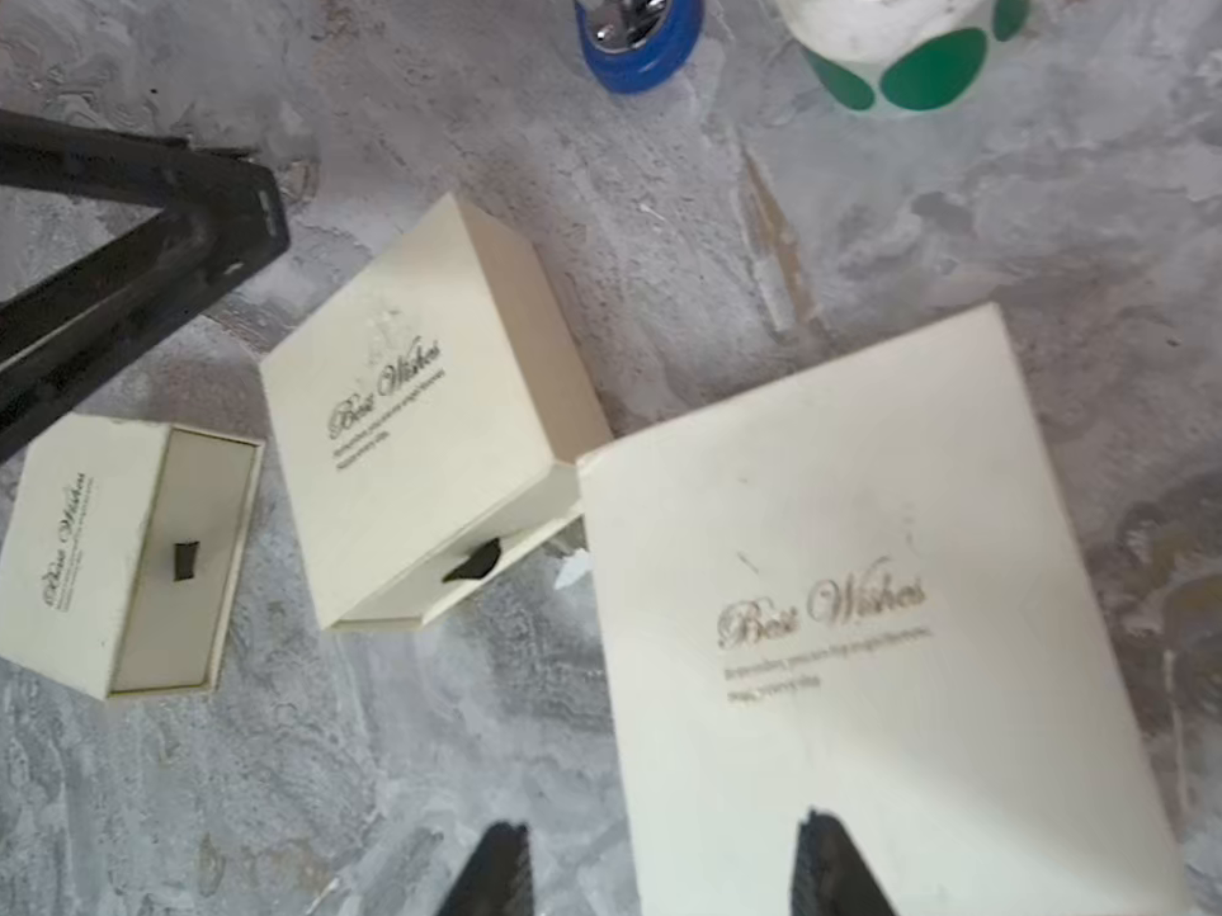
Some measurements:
In this image, which is closer: the medium box at [423, 425] or the small box at [80, 543]? Tell me briefly. -> I'd say the medium box.
In the real world, how wide is the small box at [80, 543]? Tell me briefly. -> roughly 3.4 inches
What is the depth value of the large box at [858, 609]? Tell me briefly. -> 6.1 inches, roughly.
